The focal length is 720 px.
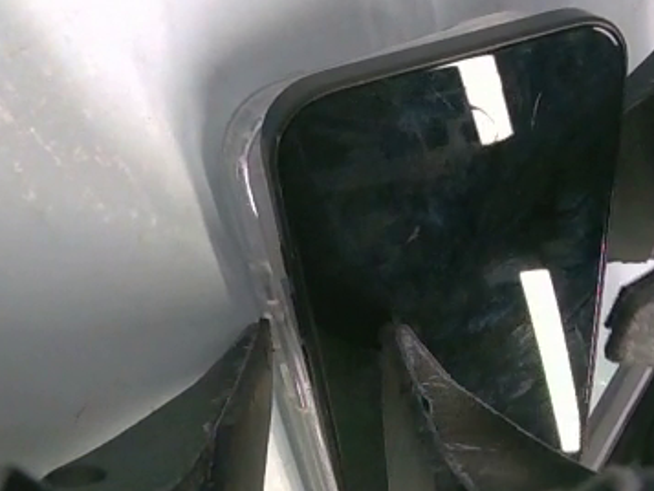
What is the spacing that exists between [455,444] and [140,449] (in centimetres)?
3.7

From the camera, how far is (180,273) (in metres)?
0.13

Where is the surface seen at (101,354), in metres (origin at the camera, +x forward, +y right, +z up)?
(0.124, -0.039, -0.019)

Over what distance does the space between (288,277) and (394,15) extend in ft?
0.21

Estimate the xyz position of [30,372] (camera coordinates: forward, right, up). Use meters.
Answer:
(0.115, -0.048, -0.020)

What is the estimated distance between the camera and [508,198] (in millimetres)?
145

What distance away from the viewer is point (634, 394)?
394 millimetres

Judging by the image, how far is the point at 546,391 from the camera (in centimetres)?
18.0

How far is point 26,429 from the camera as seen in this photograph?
11.7cm

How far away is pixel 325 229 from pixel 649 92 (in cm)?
9.5

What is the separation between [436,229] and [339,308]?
0.98 inches

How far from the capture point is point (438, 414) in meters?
0.09

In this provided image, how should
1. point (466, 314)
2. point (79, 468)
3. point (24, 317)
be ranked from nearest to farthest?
point (79, 468) < point (24, 317) < point (466, 314)

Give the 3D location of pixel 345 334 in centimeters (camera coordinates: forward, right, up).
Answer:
(14.6, 0.4, -1.8)

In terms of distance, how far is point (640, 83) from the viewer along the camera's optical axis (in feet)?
0.58

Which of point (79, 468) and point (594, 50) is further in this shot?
point (594, 50)

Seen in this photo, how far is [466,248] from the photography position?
0.15m

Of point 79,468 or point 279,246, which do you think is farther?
point 279,246

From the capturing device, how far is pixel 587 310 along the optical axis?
6.71 inches

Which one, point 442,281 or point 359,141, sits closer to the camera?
point 359,141

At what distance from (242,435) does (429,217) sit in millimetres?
62

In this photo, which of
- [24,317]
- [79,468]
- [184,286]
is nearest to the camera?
[79,468]
